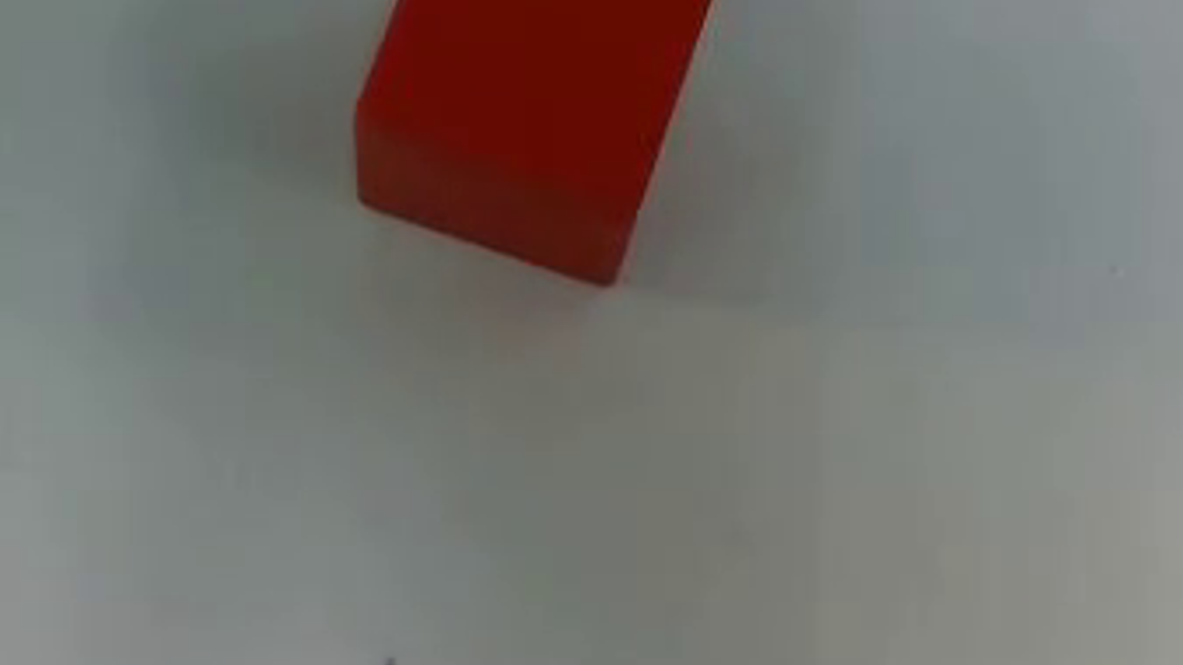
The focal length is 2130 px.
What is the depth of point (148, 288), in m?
0.387
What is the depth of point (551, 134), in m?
0.341
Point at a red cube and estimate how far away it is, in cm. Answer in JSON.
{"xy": [544, 71], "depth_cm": 34.4}
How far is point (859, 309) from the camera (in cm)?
38.0
